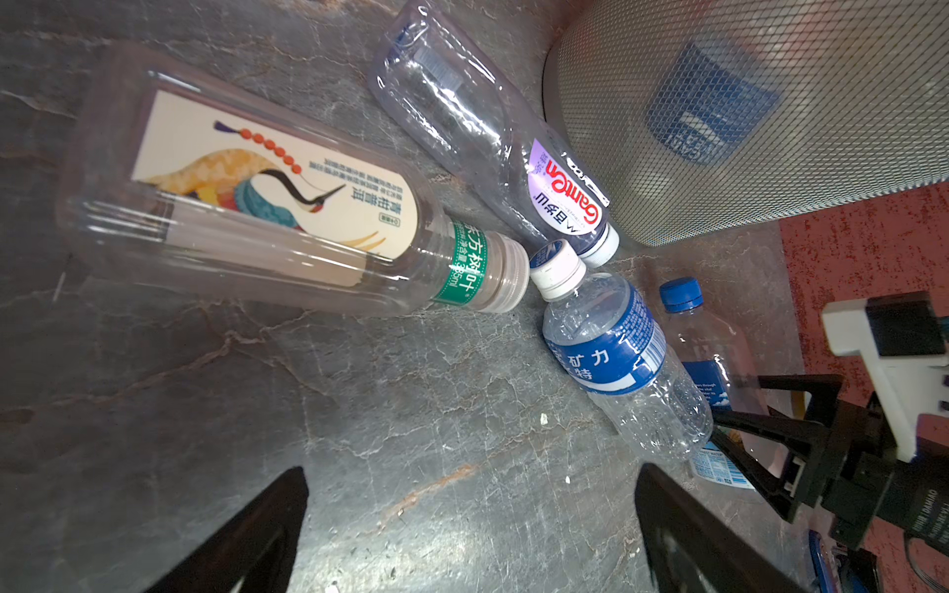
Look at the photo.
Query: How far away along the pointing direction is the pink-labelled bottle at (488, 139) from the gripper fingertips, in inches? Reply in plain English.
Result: 5.1 inches or so.
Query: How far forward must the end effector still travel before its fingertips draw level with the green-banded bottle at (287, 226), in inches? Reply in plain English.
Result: About 1.5 inches.
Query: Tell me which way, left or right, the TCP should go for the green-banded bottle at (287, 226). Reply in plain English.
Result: Hmm, left.
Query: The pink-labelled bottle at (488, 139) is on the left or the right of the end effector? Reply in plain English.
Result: Looks like right.
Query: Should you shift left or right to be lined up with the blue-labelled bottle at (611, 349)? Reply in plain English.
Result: It's right for the blue-labelled bottle at (611, 349).
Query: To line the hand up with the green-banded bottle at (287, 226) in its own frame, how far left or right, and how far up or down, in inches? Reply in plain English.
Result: In the end effector's frame, pointing the fingers straight at the green-banded bottle at (287, 226) calls for a shift of 2.1 inches to the left and 2.3 inches up.
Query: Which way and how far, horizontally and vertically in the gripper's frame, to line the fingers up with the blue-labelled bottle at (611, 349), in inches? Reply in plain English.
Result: It's 3.3 inches to the right and 1.1 inches down.
